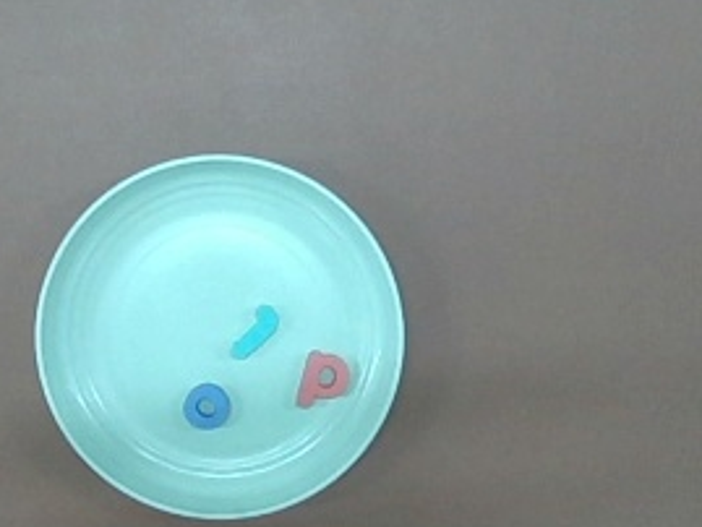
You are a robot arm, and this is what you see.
Need depth of the green plate at 223,319 from the camera.
1) 56.3 centimeters
2) 87.5 centimeters

1

Find the true width of the green plate at 223,319.
1) 10.9 centimeters
2) 35.2 centimeters
3) 63.2 centimeters
4) 19.6 centimeters

4

